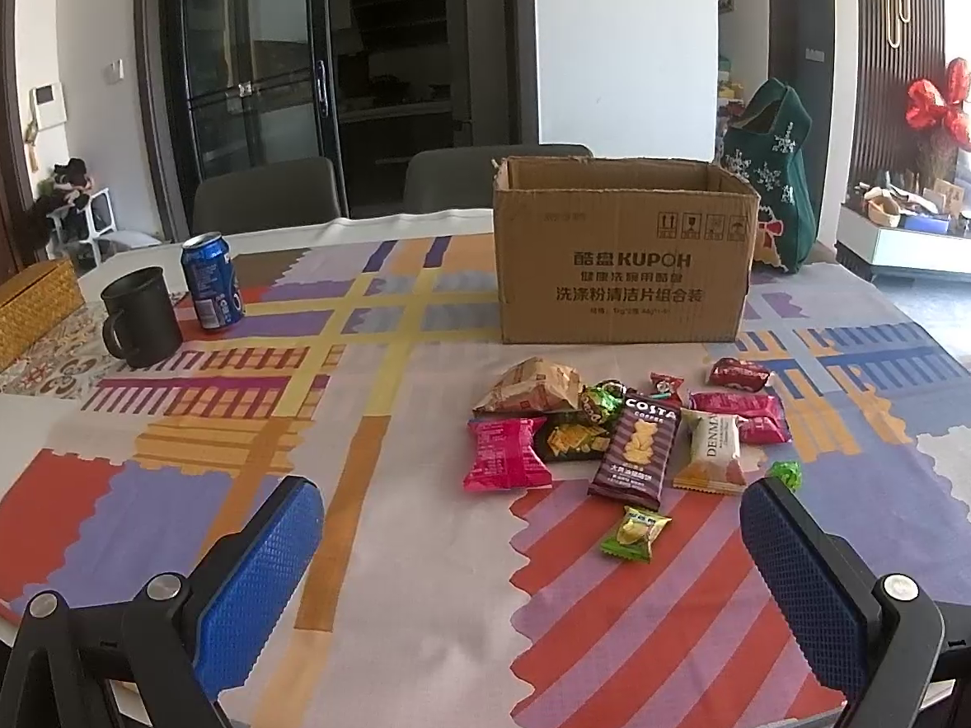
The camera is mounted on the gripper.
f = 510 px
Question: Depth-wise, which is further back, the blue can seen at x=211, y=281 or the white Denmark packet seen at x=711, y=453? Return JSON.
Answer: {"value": "blue can"}

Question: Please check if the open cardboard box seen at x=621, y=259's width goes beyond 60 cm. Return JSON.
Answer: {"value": false}

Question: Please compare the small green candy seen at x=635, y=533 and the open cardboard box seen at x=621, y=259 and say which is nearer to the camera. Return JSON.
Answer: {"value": "small green candy"}

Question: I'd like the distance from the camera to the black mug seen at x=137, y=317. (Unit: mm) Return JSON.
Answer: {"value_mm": 442}

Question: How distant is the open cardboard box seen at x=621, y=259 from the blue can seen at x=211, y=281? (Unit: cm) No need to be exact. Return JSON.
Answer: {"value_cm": 45}

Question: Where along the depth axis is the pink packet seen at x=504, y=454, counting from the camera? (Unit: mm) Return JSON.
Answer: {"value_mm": 316}

